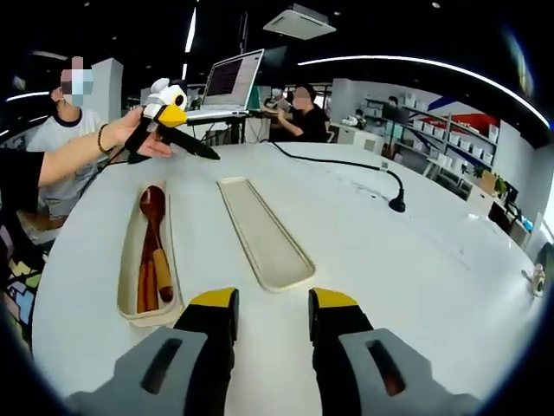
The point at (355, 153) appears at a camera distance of 719mm.
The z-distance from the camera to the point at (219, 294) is 95mm.
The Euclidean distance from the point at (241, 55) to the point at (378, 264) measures 774mm.
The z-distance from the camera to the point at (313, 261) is 172mm.
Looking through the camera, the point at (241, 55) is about 514mm away.
